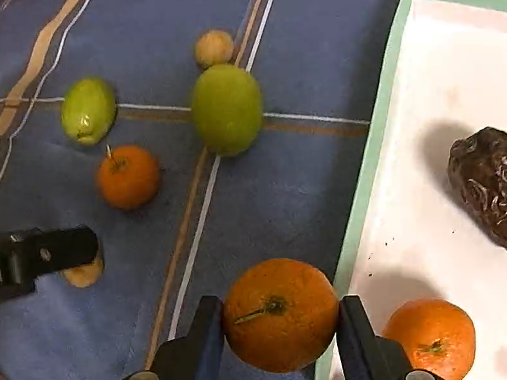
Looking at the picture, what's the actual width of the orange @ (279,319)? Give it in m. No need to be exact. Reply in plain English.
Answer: I'd estimate 0.03 m.
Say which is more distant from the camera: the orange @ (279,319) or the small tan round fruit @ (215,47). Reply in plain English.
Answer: The small tan round fruit is further.
